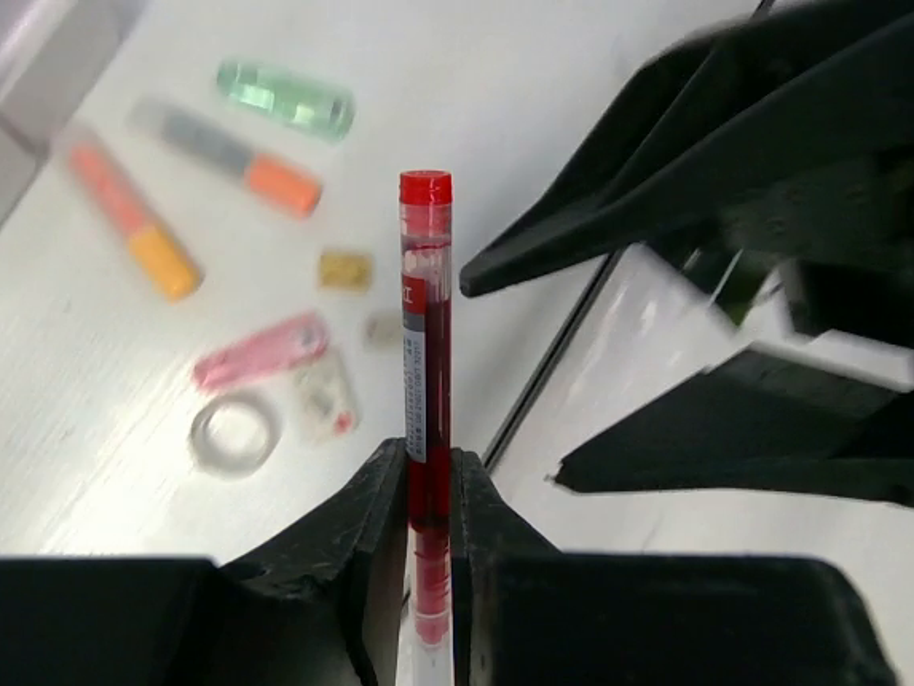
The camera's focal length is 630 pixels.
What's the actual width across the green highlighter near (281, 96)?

0.031 m

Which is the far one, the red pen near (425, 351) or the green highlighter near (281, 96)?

the green highlighter

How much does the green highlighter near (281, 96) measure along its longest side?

0.087 m

